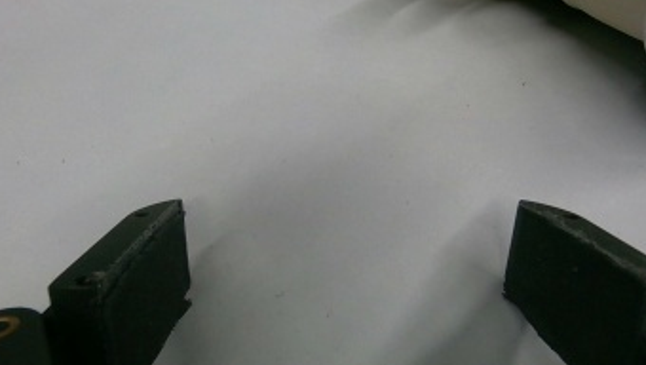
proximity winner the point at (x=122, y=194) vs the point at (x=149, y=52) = The point at (x=122, y=194).
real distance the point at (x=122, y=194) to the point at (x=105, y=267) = 2.3 inches.
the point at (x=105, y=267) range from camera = 2.4 inches.
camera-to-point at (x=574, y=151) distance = 4.9 inches.
